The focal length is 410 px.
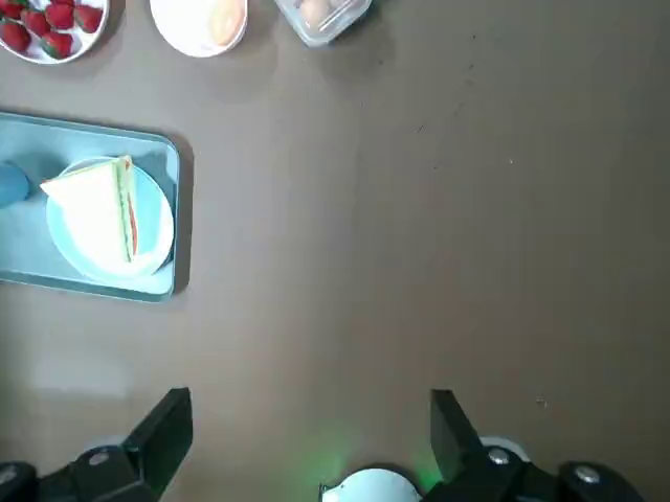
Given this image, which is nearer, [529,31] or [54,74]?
[529,31]

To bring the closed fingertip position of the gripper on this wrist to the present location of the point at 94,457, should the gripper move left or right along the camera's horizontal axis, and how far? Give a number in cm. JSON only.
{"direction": "left", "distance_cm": 4.9}

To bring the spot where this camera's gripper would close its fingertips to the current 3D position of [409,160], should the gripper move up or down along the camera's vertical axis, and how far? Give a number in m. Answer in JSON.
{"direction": "up", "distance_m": 0.181}

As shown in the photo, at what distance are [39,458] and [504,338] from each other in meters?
0.829

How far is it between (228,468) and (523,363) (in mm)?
528

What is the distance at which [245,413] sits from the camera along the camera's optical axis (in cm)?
67.4

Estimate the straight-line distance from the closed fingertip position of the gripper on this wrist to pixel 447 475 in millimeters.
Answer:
59

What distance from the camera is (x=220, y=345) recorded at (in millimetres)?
644

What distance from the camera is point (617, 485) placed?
0.282 ft

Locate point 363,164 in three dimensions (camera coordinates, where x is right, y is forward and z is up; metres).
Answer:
(0.038, 0.559, 0.122)

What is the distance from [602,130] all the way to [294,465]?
2.295 ft

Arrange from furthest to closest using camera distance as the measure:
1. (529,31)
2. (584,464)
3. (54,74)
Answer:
1. (54,74)
2. (529,31)
3. (584,464)

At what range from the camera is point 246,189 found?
577mm

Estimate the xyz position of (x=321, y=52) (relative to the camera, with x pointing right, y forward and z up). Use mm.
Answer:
(-19, 525, 261)

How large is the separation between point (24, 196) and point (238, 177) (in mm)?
311

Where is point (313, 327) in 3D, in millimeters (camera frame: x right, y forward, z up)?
(-35, 627, -116)

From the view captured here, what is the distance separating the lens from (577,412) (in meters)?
0.641

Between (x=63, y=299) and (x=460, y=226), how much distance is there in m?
0.621

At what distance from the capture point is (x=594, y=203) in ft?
1.823

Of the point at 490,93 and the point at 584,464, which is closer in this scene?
the point at 584,464

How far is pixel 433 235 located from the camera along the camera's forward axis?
22.81 inches

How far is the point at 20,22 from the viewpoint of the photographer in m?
0.529

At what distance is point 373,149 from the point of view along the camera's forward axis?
553 millimetres

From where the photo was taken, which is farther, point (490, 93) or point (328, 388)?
point (328, 388)

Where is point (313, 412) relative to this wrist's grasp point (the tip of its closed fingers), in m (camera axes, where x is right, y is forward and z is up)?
(-0.029, 0.511, -0.209)

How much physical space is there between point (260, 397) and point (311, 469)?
162mm

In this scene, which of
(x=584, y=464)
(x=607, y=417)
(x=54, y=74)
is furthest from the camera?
(x=607, y=417)
